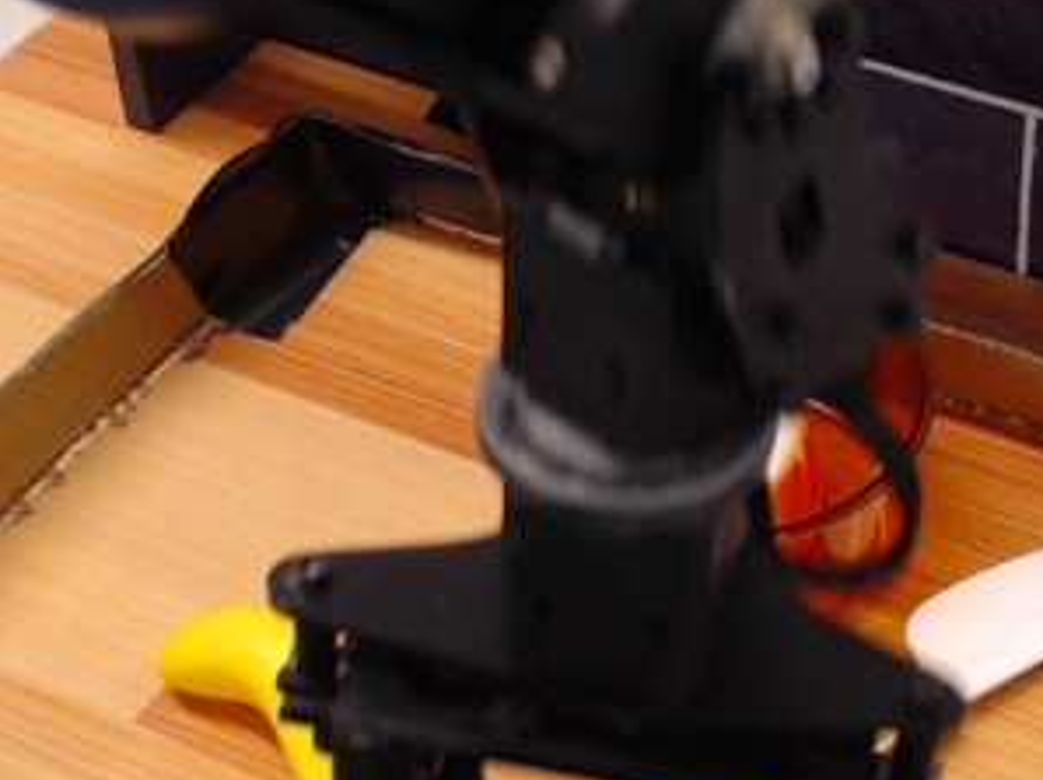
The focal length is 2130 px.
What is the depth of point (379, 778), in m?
0.317
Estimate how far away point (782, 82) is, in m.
0.231
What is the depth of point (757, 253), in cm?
24.5
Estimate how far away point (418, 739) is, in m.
0.315
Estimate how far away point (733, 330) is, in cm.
25.1
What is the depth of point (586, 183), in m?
0.257
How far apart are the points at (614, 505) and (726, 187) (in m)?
0.051
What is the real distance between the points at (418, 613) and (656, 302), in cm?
8.1
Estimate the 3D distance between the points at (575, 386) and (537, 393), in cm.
0.9
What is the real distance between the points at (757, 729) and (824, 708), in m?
0.023
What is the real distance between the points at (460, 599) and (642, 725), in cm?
3.4
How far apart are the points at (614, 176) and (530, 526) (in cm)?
5.1
